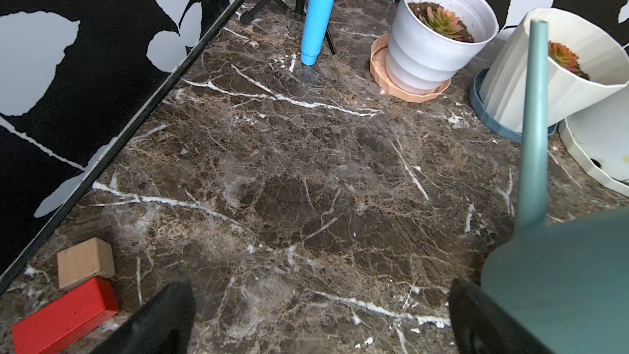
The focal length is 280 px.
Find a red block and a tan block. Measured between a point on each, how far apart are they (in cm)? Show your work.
Red block: pixel (69, 319), depth ≈ 21.7 cm
Tan block: pixel (86, 262), depth ≈ 23.7 cm
Difference across the image ≈ 3.4 cm
Depth difference = 23.7 − 21.7 = 2.0 cm
Distance = √(difference across the image² + depth difference²) = √(3.4² + 2.0²) = 3.9 cm
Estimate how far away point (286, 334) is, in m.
0.26
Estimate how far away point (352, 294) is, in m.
0.28
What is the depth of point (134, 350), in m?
0.07
